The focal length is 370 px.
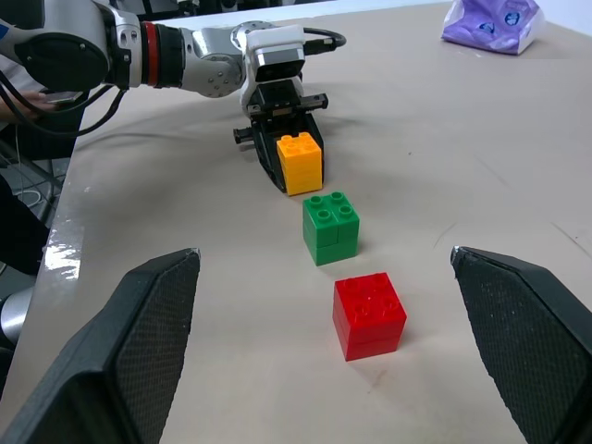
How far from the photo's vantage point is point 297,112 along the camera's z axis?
28.3 centimetres

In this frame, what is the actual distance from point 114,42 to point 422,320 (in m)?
0.264

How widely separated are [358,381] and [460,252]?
0.076m

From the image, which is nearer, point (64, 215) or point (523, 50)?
point (64, 215)

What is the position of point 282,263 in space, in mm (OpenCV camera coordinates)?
(-5, 24, 209)

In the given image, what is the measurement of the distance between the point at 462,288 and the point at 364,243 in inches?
4.80

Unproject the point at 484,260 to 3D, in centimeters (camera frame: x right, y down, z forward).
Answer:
(4.2, 0.8, 7.8)

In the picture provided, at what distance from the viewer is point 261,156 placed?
272 millimetres

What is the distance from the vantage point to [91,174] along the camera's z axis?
0.968 feet

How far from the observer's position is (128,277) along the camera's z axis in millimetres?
70

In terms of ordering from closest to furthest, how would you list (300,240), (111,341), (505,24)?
(111,341), (300,240), (505,24)

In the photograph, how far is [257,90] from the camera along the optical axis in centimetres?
27.2

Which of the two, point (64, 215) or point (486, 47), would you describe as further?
point (486, 47)

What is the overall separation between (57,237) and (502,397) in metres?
0.256

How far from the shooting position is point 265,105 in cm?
26.8

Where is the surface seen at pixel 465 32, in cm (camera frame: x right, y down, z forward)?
(22.6, -24.4, 46.5)

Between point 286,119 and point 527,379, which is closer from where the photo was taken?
point 527,379

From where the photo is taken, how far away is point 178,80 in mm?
288

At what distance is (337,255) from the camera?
198mm

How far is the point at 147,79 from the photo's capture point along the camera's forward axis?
0.921ft

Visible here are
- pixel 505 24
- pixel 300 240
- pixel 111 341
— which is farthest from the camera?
pixel 505 24

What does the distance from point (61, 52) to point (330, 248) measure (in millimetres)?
203

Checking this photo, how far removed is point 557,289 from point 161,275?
0.072 meters
